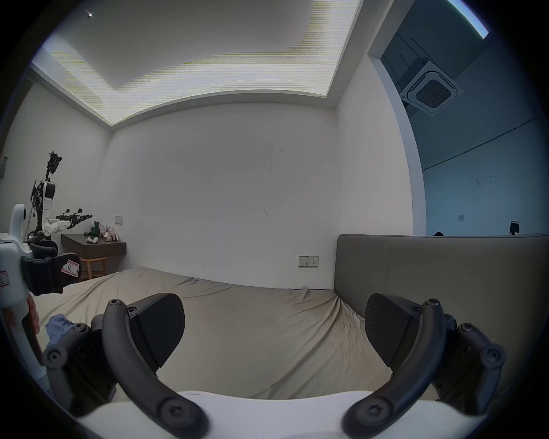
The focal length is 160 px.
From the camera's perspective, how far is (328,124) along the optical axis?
1.452m

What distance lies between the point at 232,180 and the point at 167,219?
77.5 cm

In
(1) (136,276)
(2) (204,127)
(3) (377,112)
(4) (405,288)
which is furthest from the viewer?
(2) (204,127)

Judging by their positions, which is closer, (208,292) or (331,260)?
(208,292)

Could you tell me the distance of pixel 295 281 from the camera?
1354 millimetres

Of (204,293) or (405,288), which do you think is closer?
(405,288)

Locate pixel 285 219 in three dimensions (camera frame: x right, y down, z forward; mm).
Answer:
(96, -4, 1388)

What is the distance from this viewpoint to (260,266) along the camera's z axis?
136.2cm

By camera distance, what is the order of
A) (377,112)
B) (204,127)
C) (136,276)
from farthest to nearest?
(204,127) > (136,276) > (377,112)

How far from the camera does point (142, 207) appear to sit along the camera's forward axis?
139.4 centimetres

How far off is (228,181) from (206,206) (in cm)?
29.9

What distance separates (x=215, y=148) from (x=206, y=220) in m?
0.713

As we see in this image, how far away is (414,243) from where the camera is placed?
1.538ft

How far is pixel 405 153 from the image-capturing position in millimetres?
572

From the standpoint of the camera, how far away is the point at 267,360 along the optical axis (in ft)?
1.552

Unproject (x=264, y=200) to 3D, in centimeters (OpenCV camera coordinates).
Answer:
(-8.4, -16.5, 139.8)

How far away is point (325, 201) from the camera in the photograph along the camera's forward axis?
139.8cm

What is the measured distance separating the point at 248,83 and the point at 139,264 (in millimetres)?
2296

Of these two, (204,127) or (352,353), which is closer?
(352,353)

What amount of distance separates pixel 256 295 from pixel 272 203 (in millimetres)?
770

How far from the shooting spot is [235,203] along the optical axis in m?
1.397

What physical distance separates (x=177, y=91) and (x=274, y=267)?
2.245 m

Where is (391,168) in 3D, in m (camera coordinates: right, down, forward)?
(0.633, -0.278, 0.699)
